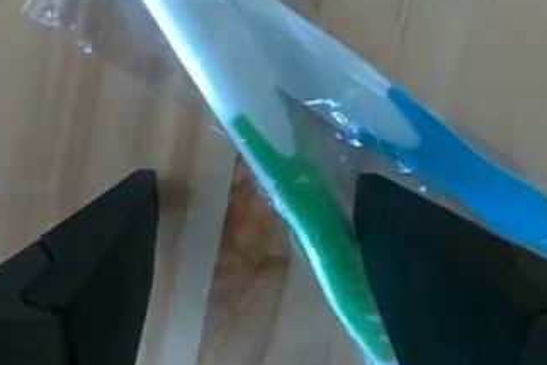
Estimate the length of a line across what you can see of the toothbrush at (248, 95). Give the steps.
Actual span ≈ 1.2 cm
Endpoints: (217, 115), (273, 80)
Span in the image = sqrt((273 - 217)^2 + (115 - 80)^2) = 66 px
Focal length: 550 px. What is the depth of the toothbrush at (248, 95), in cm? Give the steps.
Distance = focal length * actual span / span in the image = 550 * 1.2 / 66 = 10.0 cm
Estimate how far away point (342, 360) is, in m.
0.115
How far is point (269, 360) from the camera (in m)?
0.113
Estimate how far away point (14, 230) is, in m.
0.105
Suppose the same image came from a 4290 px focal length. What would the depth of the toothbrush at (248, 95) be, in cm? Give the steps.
Distance = focal length * actual span / span in the image = 4290 * 1.2 / 66 = 78.0 cm
